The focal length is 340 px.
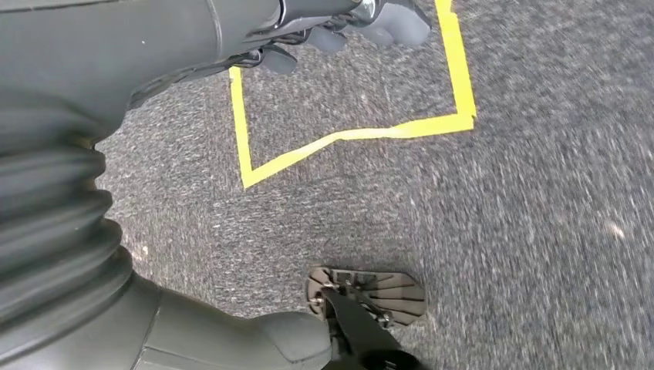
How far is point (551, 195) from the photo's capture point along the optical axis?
0.355m

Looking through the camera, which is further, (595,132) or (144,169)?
(144,169)

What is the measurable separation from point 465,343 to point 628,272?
175mm

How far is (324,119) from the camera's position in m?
0.497

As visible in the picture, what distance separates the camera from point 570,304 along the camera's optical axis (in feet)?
1.112

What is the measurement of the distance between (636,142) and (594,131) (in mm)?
36

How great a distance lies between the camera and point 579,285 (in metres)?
0.337

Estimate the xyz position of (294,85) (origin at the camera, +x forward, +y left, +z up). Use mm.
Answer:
(529, 52, 161)

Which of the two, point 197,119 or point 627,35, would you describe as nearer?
point 627,35

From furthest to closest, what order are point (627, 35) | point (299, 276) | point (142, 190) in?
point (142, 190)
point (299, 276)
point (627, 35)

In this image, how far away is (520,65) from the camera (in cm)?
38.1

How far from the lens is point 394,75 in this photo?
453 millimetres

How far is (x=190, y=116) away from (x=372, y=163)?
15.08 inches

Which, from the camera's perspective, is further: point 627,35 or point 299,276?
point 299,276

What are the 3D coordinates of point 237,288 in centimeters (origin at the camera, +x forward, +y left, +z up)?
(54.1, 14.6, -16.4)

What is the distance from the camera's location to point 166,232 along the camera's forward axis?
0.632 m

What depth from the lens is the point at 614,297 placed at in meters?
0.324

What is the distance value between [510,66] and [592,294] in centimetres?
26.0

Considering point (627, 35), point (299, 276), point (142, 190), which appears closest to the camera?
point (627, 35)

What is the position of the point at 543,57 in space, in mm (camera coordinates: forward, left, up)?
(372, -243, 147)

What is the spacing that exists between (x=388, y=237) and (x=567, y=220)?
19.6cm

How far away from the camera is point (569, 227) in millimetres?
346

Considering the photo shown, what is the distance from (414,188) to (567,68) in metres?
0.210
